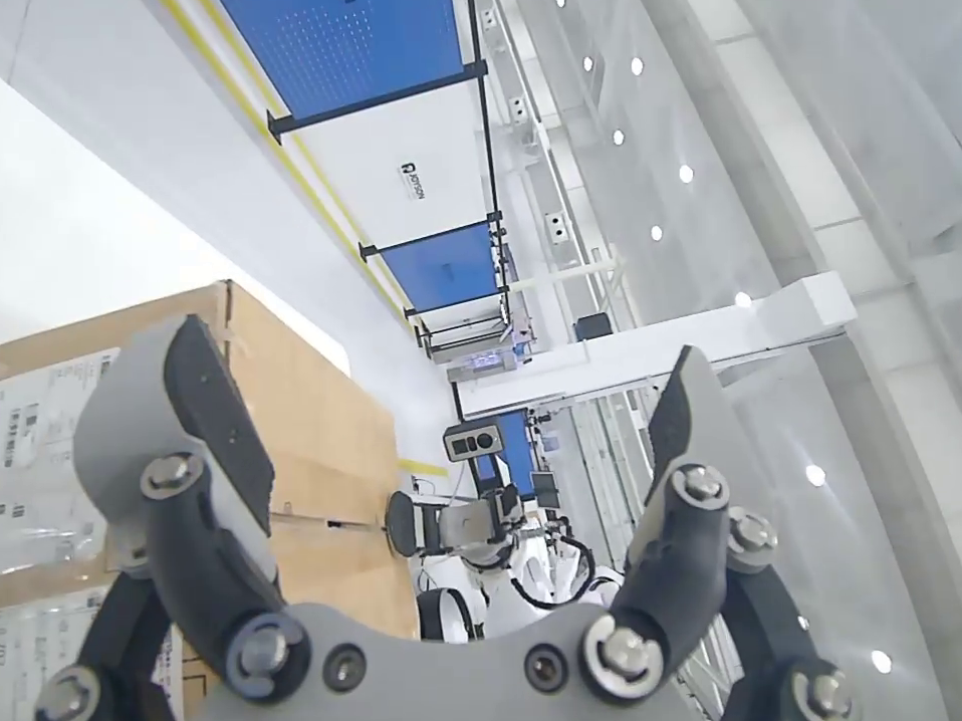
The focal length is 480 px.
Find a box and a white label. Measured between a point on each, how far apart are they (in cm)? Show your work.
Box: at (23, 574), depth ~ 21.3 cm
White label: at (23, 508), depth ~ 22.6 cm
Gap across the image ~ 2.9 cm
Depth gap = 22.6 - 21.3 = 1.3 cm
Total distance = sqrt(gap across the image**2 + depth gap**2) = sqrt(2.9**2 + 1.3**2) = 3.2 cm
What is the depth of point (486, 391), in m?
7.012
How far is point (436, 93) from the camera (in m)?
2.505
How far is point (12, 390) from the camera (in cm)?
25.5
